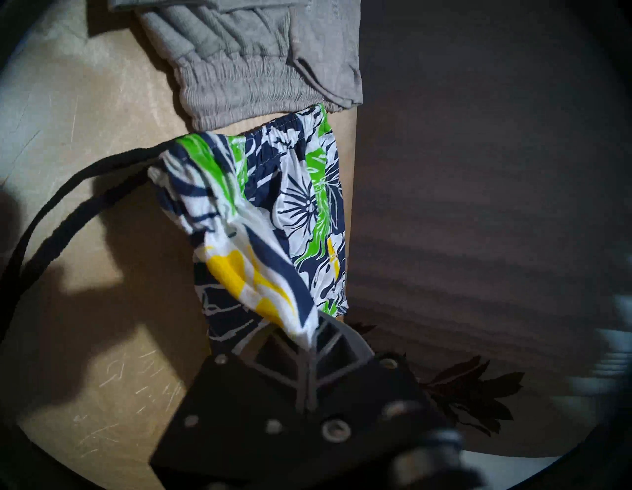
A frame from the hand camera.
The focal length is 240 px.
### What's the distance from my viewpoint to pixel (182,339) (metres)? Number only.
0.178

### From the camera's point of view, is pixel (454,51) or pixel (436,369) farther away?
pixel (436,369)

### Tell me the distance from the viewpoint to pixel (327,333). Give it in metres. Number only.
0.100

